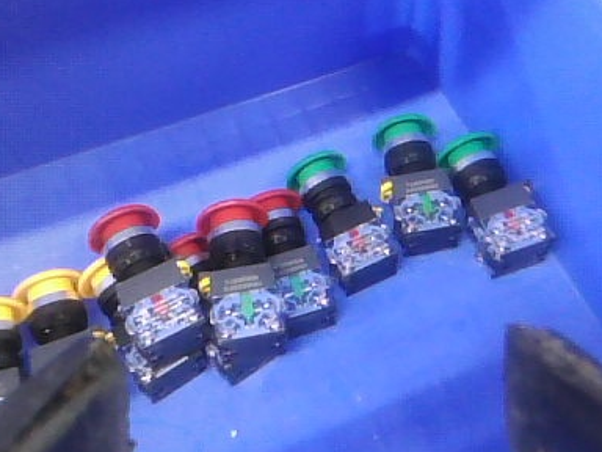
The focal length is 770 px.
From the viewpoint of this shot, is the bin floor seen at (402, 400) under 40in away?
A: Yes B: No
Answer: A
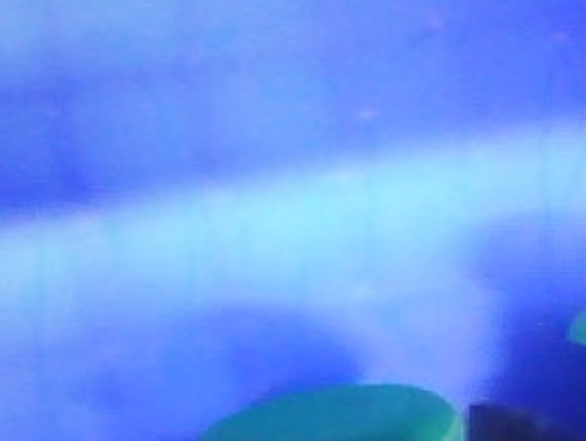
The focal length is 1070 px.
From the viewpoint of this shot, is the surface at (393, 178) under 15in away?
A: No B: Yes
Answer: B
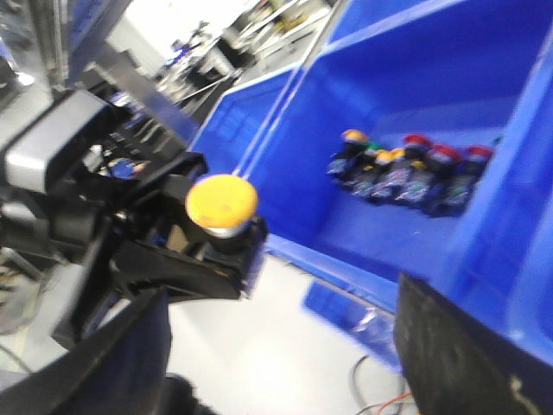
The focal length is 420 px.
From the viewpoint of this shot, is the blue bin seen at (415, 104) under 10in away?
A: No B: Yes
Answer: A
